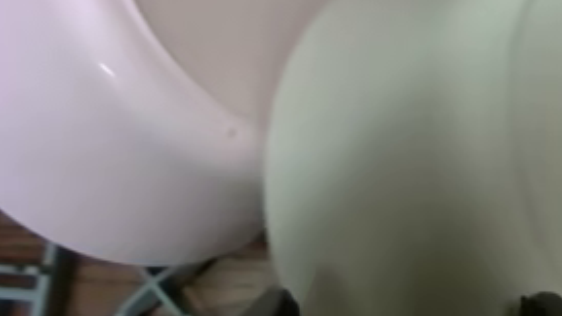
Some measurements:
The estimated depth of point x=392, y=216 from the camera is 4.0 in.
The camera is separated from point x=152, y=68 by 4.7 in.
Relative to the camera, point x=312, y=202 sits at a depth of 4.5 in.
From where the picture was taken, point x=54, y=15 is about 4.6 in away.
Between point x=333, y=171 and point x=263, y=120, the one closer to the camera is point x=333, y=171.
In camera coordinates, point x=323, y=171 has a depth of 4.4 in.
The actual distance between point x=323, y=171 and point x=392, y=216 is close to 0.6 in.
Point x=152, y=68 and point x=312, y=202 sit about 1.4 in from each other.
